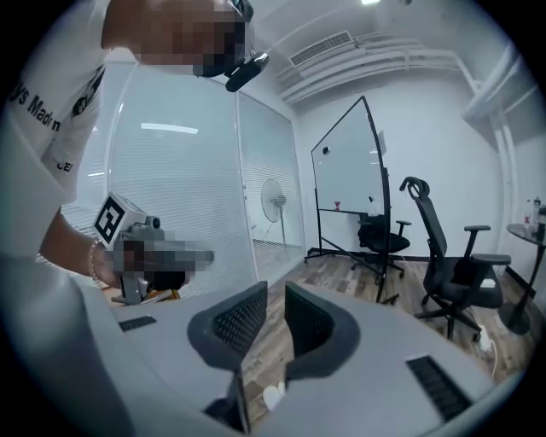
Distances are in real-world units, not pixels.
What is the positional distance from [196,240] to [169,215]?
274mm

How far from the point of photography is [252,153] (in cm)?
128.8

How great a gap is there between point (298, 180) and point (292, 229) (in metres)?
0.775

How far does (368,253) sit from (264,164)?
199.1cm

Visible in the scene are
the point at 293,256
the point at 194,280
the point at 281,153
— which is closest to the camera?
the point at 194,280

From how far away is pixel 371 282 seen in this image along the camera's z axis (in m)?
1.199

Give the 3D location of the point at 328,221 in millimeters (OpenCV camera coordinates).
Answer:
(861, 34, 2052)

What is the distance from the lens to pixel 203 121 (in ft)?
2.865

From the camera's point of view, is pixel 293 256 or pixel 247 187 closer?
pixel 247 187

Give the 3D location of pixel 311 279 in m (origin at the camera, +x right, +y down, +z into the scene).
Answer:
(0.447, 0.757, 1.502)

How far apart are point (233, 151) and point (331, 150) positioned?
102.3 cm

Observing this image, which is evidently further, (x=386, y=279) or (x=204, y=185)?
(x=386, y=279)

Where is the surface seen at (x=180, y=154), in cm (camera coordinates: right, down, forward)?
(-72.5, -49.5, 77.8)

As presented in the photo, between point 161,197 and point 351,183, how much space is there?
4.934 ft

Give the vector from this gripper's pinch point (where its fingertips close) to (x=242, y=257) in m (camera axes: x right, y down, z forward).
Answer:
(-0.326, 0.323, 1.117)

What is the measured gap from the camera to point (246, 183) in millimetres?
1251

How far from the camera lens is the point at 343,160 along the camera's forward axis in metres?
1.075

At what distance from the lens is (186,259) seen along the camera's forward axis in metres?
0.147

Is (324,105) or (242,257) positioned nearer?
(242,257)

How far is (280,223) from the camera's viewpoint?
1642mm

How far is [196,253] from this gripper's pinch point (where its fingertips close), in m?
0.115

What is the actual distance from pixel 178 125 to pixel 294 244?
1926mm

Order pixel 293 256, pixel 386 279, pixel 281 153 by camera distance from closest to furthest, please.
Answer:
1. pixel 386 279
2. pixel 281 153
3. pixel 293 256

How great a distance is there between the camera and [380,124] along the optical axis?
4.131ft

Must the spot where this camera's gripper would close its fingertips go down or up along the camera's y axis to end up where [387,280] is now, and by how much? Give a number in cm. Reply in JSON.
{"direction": "down", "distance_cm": 65.5}

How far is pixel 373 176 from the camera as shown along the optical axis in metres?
0.756

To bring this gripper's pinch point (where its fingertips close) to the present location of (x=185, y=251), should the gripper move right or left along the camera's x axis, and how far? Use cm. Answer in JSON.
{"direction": "left", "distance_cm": 11.2}
